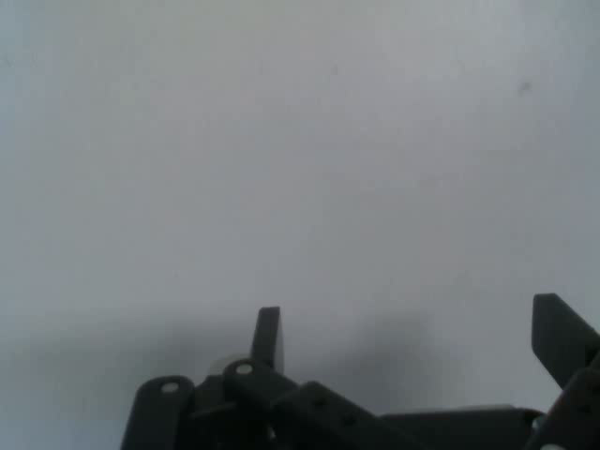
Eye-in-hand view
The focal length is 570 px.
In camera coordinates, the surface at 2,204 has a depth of 0.26m.
